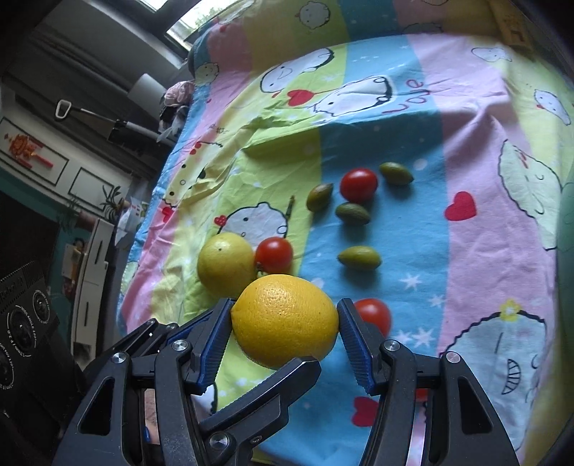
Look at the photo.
The vector from the point at 136,300 to the orange lemon located at 285,321 has a length of 34.8 centimeters.
Between the point at 161,197 and the orange lemon located at 285,321, the one more in the foreground is the orange lemon located at 285,321.
The camera sees the point at 287,121 at a depth of 25.3 centimeters.
Seen from the camera, the point at 417,94 lies at a depth of 16.9 centimeters.
From the camera, the point at 158,202 is more distant than the point at 387,110 by 23.1 centimeters.
